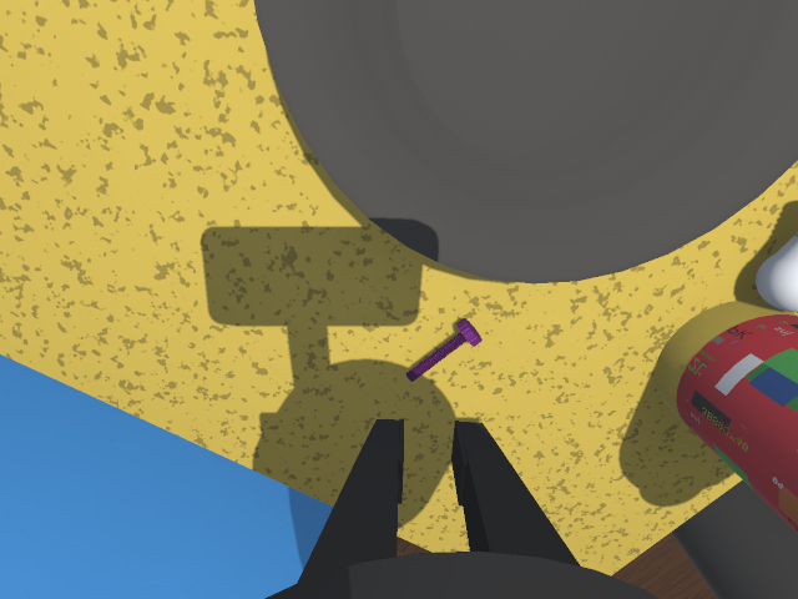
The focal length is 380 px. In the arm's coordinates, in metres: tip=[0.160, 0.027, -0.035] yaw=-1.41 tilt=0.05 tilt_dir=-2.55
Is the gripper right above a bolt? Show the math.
Bolt: pixel (447, 348)
Spot straight below the gripper: (418, 347)
Gap right in the picture ~ 0.012 m
Gap up in the picture ~ 0.004 m
Picture right, in the arm's axes = (cos(yaw), sin(yaw)) = (cos(-1.41), sin(-1.41)) = (0.160, -0.987)
Picture up, in the arm's axes = (-sin(yaw), cos(yaw)) = (0.987, 0.160)
Move = gap right * picture right + gap up * picture up = 0.012 * (0.160, -0.987) + 0.004 * (0.987, 0.160) = (0.006, -0.011) m
Goal = tip + move = (0.160, 0.027) + (0.006, -0.011) = (0.166, 0.016) m
Distance to move = sqrt(0.006**2 + (-0.011)**2) = 0.013 m
Lined up (within 0.02 m)? 0.013 < 0.02, so yes
